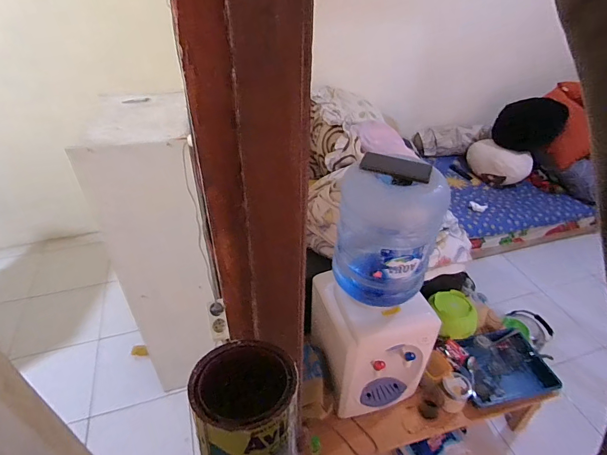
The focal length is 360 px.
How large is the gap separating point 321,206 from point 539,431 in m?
1.272

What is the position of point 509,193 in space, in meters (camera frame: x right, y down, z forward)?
(1.427, -0.233, 2.515)

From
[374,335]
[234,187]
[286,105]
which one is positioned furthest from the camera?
[374,335]

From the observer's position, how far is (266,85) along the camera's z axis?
33.4 cm

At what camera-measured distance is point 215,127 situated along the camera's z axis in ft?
1.155

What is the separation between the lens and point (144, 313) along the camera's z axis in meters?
1.291

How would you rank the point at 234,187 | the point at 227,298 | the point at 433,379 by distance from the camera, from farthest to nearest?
the point at 433,379
the point at 227,298
the point at 234,187

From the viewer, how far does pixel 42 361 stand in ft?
5.576

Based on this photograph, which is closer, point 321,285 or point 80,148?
point 80,148

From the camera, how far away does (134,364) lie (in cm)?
188.5

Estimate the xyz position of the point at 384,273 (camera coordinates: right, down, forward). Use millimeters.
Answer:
(207, 118, 936)

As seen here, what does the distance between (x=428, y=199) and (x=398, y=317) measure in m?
0.414

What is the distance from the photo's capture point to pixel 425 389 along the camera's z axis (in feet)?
4.216

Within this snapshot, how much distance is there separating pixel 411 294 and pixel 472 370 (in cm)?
58.8

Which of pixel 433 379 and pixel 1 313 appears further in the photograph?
pixel 1 313

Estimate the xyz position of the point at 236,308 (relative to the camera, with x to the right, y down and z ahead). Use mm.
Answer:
(-97, 116, 525)

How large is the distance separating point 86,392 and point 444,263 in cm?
173.8

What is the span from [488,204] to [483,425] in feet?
4.492

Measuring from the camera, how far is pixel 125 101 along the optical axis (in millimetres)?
1194

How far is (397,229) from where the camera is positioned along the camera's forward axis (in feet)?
2.932

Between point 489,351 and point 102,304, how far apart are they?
1.916 m

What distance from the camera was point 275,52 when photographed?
0.318 m
